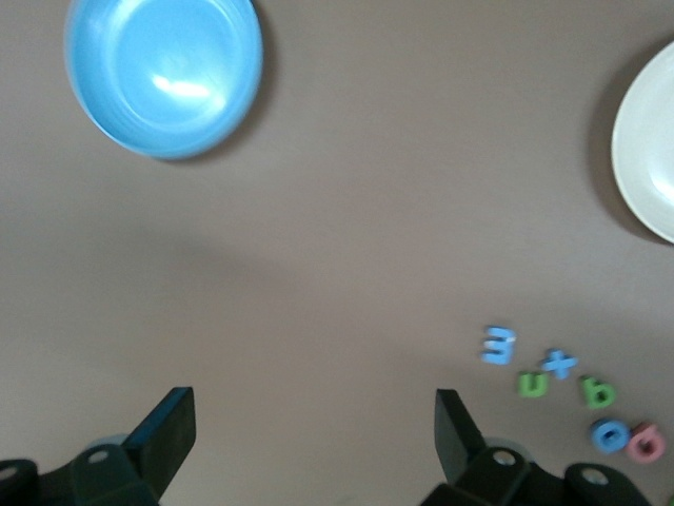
How far is it from pixel (x=445, y=329) over to pixel (x=368, y=475)?
(A) 6.0 cm
(B) 18.6 cm
(C) 8.7 cm
(D) 12.7 cm
B
How far does pixel (x=445, y=329) lie from the point of view of this shot?
(A) 81.0 cm
(B) 303.1 cm
(C) 41.9 cm
(D) 156.7 cm
C
Find the depth of pixel (x=212, y=485).
(A) 46.8 cm
(B) 23.9 cm
A
How far is pixel (x=212, y=485) to pixel (x=380, y=403)?
(A) 22.2 cm
(B) 34.6 cm
(C) 9.1 cm
(D) 14.2 cm
A
Is the gap between the camera and pixel (x=240, y=270) smaller than 70 cm?
(A) No
(B) Yes
B
Which one's nearer, pixel (x=560, y=56) or pixel (x=255, y=455)?
(A) pixel (x=255, y=455)
(B) pixel (x=560, y=56)
B
